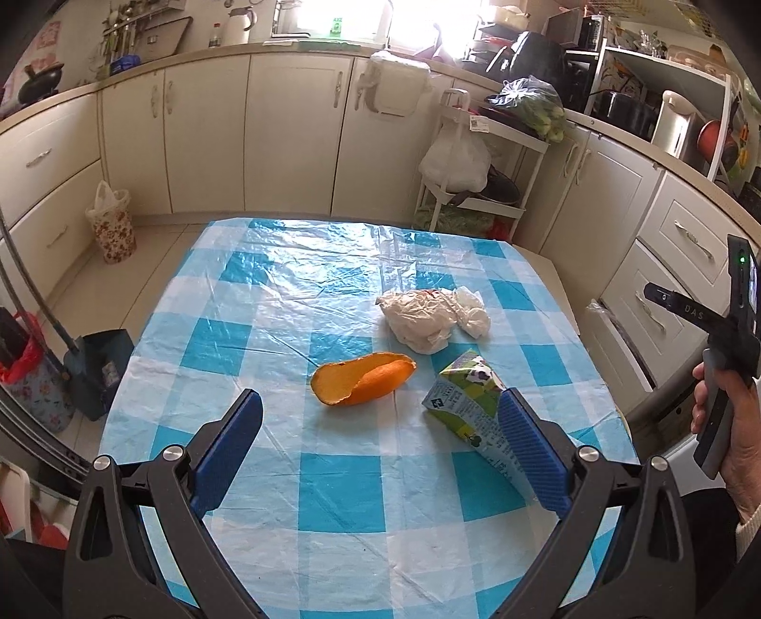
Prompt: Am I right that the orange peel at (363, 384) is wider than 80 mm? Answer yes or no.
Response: No.

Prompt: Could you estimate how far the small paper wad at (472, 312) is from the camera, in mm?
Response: 295 mm.

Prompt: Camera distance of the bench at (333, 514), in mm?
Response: 151 mm.

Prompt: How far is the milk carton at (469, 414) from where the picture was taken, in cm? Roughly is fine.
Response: 20 cm.

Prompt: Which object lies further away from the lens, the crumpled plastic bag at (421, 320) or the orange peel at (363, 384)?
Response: The crumpled plastic bag.

